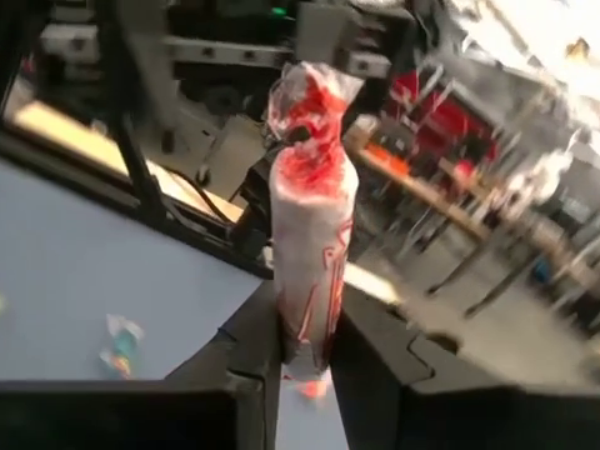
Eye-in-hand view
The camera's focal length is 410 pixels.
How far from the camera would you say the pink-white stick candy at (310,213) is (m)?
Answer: 0.062 meters, roughly.
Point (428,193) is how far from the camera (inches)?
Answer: Somewhere near 132.0 inches.
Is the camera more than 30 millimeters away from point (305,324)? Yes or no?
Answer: Yes
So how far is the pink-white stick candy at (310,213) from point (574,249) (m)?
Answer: Roughly 4.571 meters.
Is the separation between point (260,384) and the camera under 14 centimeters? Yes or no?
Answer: Yes
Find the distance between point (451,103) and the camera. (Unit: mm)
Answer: Somewhere near 4260 millimeters.
